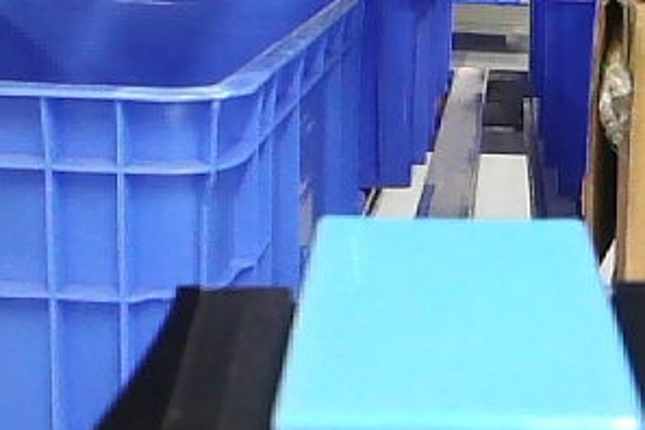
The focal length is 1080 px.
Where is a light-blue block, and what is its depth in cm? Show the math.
Pixel: (459, 420)
Opposite edges: (274, 422), (643, 422)
Size in the image = 643 - 274 = 369 px
Real size ≈ 3.0 cm
Distance from the camera = focal length · real size / size in the image = 1080 · 3.0 / 369 = 8.8 cm
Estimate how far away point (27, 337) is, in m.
0.41
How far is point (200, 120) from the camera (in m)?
0.39
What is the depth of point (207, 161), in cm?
39.8
